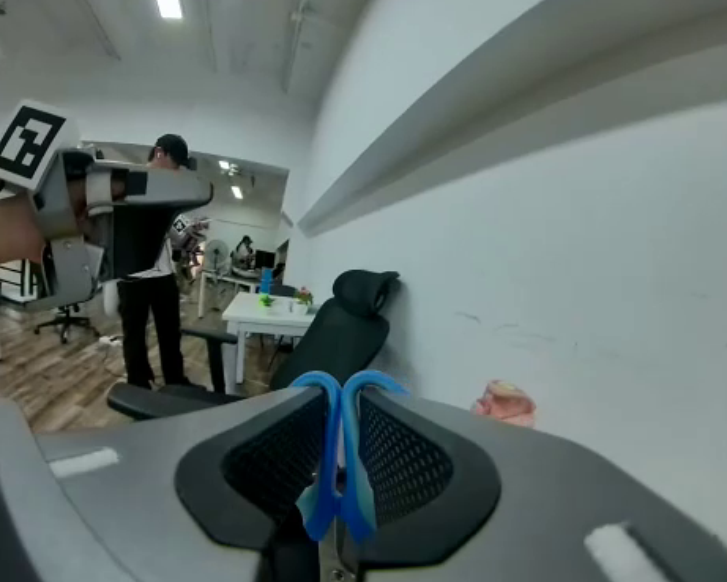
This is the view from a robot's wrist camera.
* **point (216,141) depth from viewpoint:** 2.0 meters
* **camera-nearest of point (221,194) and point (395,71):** point (395,71)
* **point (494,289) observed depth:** 0.4 meters
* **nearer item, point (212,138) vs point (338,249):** point (338,249)
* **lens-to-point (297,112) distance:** 2.3 meters
